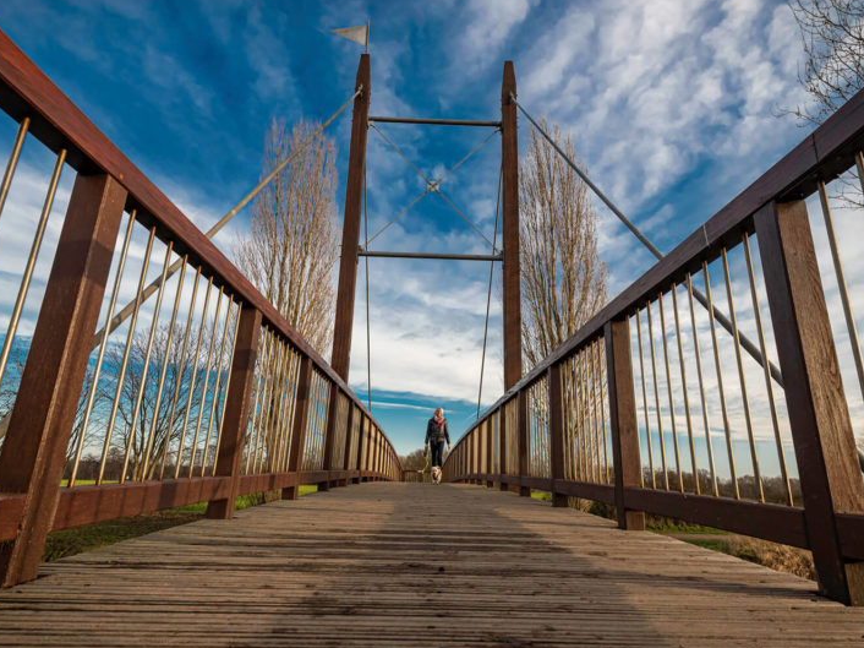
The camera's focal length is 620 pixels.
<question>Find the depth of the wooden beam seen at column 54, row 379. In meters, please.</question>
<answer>1.400 m</answer>
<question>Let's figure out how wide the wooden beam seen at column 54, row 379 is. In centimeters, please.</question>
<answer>13.4 cm</answer>
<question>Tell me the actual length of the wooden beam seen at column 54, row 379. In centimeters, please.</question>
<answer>97.0 cm</answer>
